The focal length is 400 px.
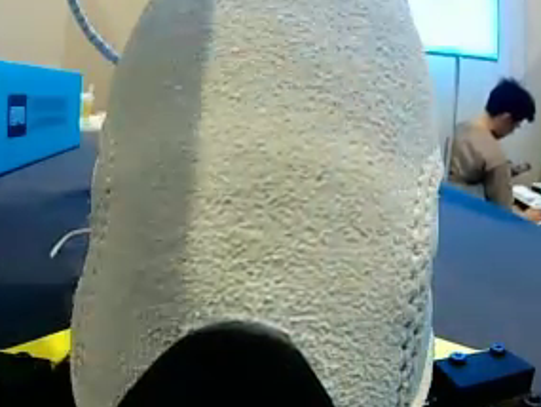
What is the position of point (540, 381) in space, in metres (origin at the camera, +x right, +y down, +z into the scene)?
(0.120, 0.080, 0.136)

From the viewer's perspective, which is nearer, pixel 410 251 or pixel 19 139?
pixel 410 251

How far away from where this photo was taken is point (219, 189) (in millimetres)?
57

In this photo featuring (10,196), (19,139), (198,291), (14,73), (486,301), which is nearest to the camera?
(198,291)

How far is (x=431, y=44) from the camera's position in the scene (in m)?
1.688

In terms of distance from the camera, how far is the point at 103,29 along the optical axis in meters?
2.351

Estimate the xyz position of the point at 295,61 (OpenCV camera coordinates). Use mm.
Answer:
(4, -23, 62)

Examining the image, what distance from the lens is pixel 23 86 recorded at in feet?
1.441

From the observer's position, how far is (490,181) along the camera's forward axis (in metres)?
1.574

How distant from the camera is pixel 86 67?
2.433m

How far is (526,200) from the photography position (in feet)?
6.008

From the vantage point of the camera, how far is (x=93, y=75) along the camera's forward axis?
244.6 cm

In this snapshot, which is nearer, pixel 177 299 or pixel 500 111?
pixel 177 299

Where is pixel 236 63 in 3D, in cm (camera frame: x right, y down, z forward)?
(-0.5, -2.2, 6.2)

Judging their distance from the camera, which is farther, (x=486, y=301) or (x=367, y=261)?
(x=486, y=301)

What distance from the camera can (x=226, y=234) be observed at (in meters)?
0.056

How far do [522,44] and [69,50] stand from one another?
306.6 cm

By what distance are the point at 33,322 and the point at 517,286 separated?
288 mm

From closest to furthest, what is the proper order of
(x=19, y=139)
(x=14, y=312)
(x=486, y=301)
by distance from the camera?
(x=14, y=312) → (x=486, y=301) → (x=19, y=139)

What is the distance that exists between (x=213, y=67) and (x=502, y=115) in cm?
186.5

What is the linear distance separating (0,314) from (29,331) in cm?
2.1

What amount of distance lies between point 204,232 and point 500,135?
6.267ft

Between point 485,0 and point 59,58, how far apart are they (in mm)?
2641
